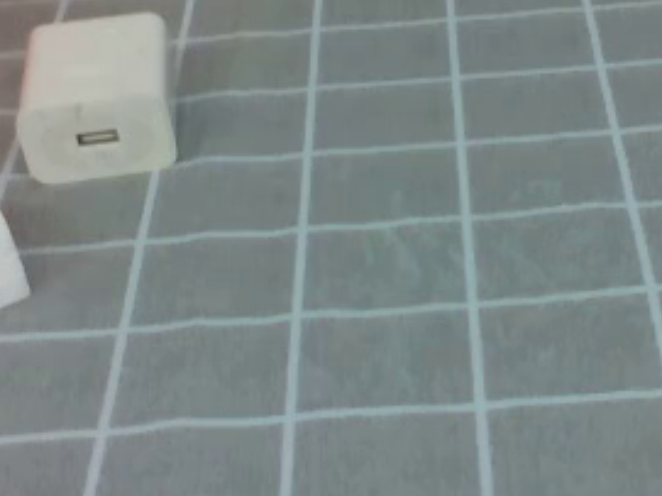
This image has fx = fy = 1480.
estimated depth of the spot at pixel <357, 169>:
0.483m.
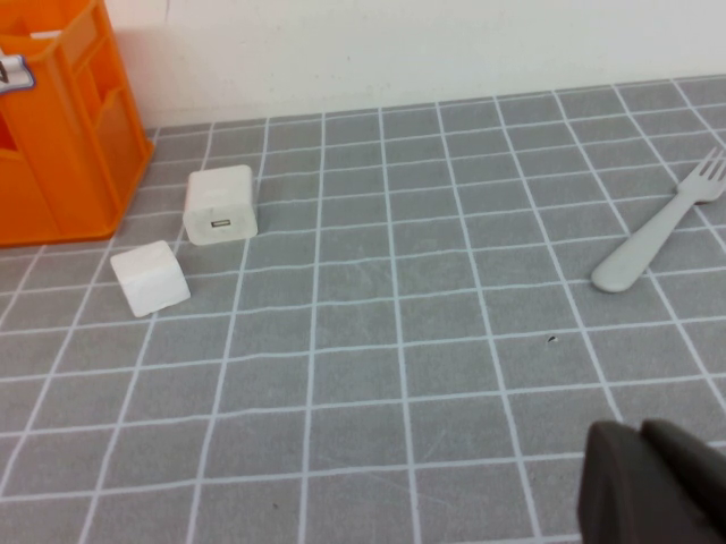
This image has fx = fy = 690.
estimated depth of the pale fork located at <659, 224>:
0.448m.
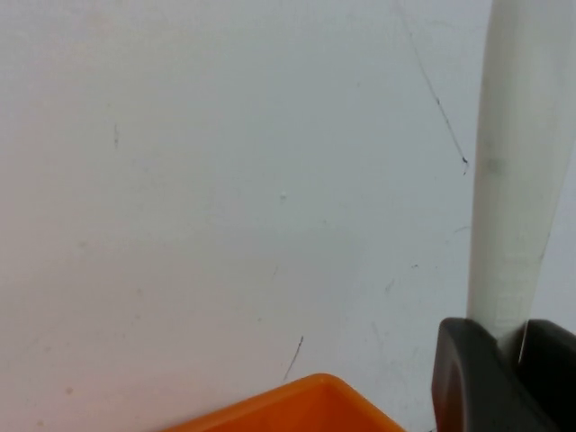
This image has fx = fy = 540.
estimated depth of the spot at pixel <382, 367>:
0.389m.
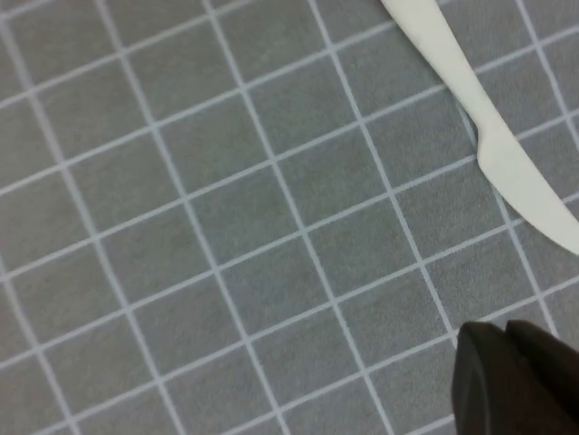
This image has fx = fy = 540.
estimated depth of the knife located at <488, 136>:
0.278m.
